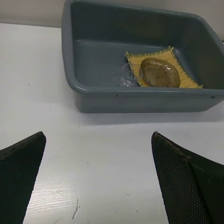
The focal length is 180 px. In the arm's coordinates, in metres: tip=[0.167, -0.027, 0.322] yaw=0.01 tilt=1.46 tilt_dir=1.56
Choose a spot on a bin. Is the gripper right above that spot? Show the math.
Bin: pixel (151, 101)
Going straight down, the gripper lands at: (71, 195)
Gap right in the image ≈ 0.180 m
Gap up in the image ≈ 0.226 m
Image right, in the arm's axes = (cos(yaw), sin(yaw)) = (cos(0.01), sin(0.01)) = (1.000, 0.010)
Image up, in the arm's axes = (-sin(yaw), cos(yaw)) = (-0.010, 1.000)
Move = gap right × image right + gap up × image up = 0.180 × (1.000, 0.010) + 0.226 × (-0.010, 1.000) = (0.178, 0.228) m
New position = tip + move = (0.167, -0.027) + (0.178, 0.228) = (0.345, 0.201) m
Length of the move = √(0.178² + 0.228²) = 0.289 m
Lined up (within 0.02 m)? 0.289 ≥ 0.02, so no
